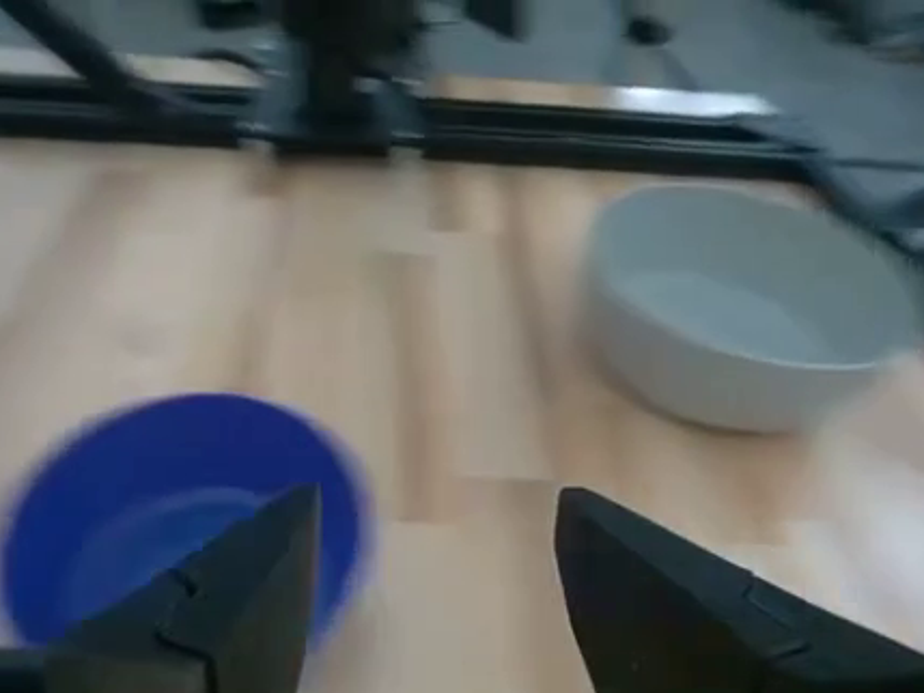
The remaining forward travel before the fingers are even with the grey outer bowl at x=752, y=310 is 11.6 in.
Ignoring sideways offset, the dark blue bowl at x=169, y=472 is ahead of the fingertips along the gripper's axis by 5.9 in.
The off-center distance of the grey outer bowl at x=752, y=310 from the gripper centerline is 7.8 in to the right.
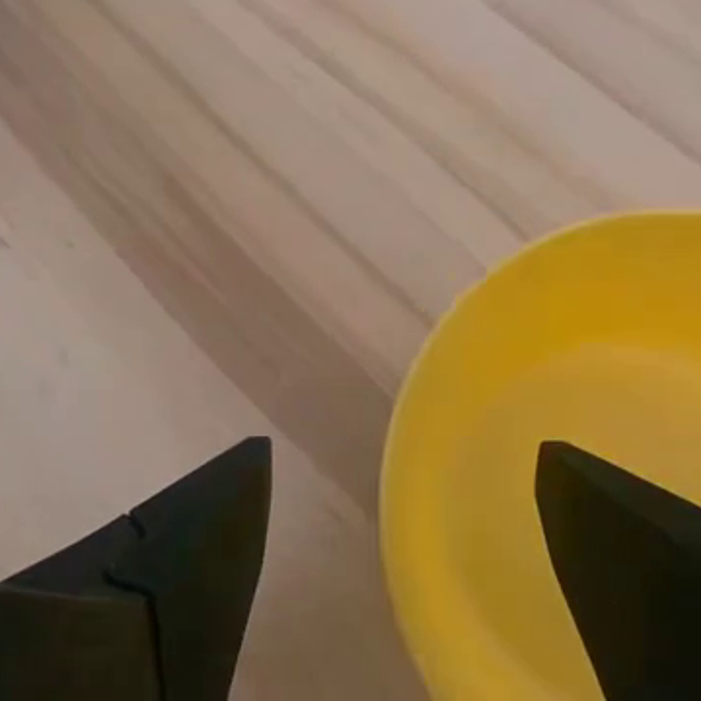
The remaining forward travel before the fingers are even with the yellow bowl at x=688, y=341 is 2.1 in.
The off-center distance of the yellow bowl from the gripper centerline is 2.8 in to the right.
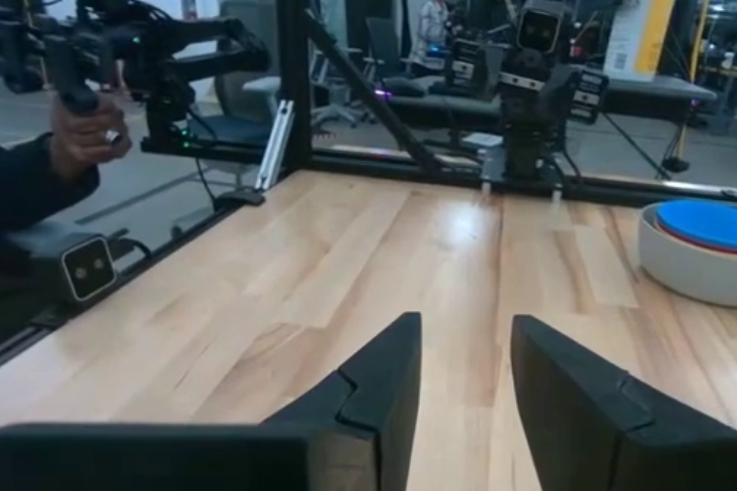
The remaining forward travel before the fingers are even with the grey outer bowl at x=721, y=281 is 12.4 in.
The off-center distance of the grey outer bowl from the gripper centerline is 10.5 in to the right.
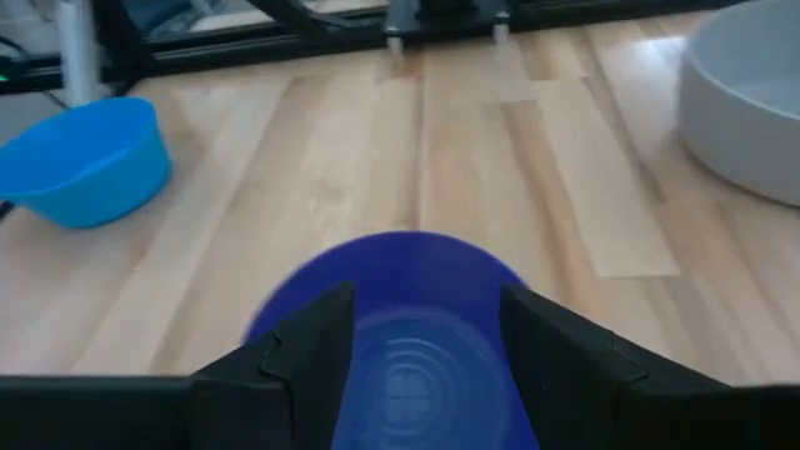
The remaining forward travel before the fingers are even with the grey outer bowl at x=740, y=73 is 7.9 in.
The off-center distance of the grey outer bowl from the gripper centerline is 8.9 in to the right.
